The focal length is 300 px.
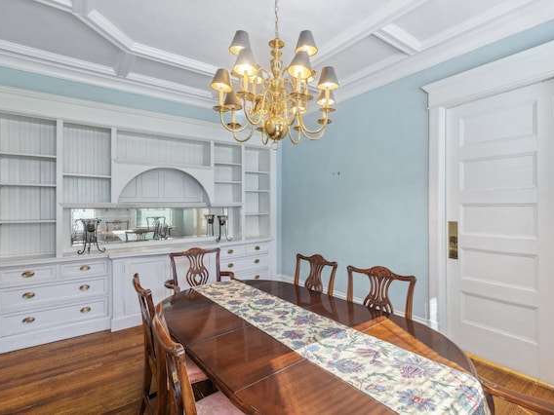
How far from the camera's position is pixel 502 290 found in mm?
2274

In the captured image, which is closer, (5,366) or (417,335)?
(417,335)

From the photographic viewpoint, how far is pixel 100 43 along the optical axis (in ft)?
8.99

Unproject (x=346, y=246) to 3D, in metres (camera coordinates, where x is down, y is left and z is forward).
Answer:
(0.47, -0.83, 3.51)

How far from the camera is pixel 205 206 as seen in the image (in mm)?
4073

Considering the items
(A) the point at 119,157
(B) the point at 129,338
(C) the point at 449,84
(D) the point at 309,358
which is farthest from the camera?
(A) the point at 119,157

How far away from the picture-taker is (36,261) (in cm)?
288

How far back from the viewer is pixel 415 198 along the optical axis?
9.20ft

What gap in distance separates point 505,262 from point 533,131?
1.01 meters

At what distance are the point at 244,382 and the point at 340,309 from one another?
2.87 ft

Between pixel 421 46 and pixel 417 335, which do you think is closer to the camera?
pixel 417 335

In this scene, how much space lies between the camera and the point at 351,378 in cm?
108

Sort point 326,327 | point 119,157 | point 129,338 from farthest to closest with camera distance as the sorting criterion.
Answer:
point 119,157 → point 129,338 → point 326,327

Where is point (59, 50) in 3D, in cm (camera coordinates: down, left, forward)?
(-146, 201, 287)

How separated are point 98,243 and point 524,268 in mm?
4091

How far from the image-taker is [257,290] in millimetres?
2208

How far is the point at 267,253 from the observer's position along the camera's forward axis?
434 cm

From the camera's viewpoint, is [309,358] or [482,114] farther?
[482,114]

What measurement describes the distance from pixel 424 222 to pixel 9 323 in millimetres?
3918

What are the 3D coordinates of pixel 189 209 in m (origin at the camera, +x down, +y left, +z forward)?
(0.03, 1.16, 4.06)

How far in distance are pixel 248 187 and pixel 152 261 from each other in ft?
5.76

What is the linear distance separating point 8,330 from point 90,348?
731mm

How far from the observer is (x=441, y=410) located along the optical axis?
89cm
